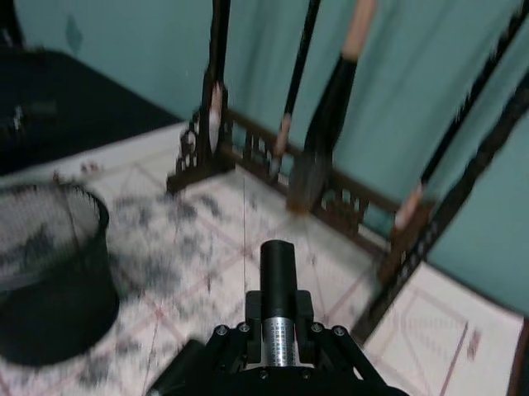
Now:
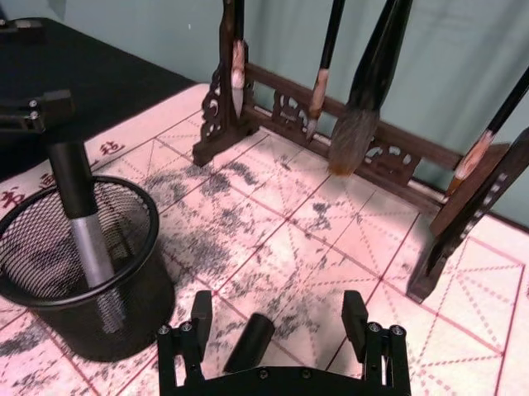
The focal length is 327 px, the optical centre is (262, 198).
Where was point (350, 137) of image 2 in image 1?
[304, 176]
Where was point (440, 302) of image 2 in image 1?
[382, 349]
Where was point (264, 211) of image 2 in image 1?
[223, 243]
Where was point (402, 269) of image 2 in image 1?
[349, 312]
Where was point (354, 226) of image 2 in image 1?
[308, 266]
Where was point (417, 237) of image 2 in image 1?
[366, 282]
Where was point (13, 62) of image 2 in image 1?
[18, 83]
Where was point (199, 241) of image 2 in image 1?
[155, 262]
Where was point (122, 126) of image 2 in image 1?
[106, 150]
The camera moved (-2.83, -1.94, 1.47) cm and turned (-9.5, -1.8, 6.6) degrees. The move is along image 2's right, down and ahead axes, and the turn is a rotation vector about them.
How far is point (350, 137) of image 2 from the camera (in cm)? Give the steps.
In image 1: (304, 176)
Lens distortion: small
Corrected for the turn = (304, 176) rotated by (9.5, 1.8, -6.6) degrees = (310, 115)
Shift in x = 310 − 350 = -40 px
Pixels from centre = 310 − 262 = 48 px
Depth = (focal length × move right − pixels from centre × move ahead) ÷ shift = (327 × (-2.83) − 48 × 1.47) ÷ (-40) = (-925.41 − 70.56) ÷ (-40) = -995.97 ÷ (-40) = 24.9 cm
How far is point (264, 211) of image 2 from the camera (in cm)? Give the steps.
In image 1: (223, 243)
Lens distortion: small
Corrected for the turn = (223, 243) rotated by (9.5, 1.8, -6.6) degrees = (236, 192)
Shift in x = 236 − 264 = -28 px
Pixels from centre = 236 − 262 = -26 px
Depth = (focal length × move right − pixels from centre × move ahead) ÷ shift = (327 × (-2.83) − (-26) × 1.47) ÷ (-28) = (-925.41 − (-38.22)) ÷ (-28) = -887.19 ÷ (-28) = 31.7 cm
